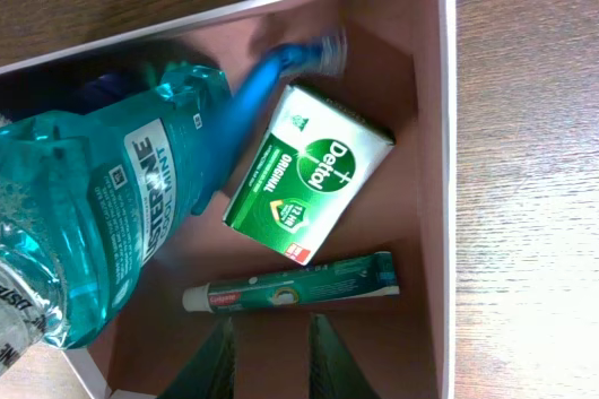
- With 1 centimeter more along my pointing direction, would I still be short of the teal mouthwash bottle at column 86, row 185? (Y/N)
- Y
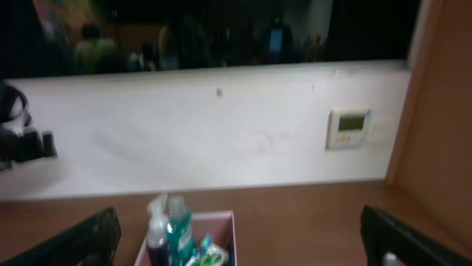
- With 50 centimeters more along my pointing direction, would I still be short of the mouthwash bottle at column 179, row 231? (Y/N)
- N
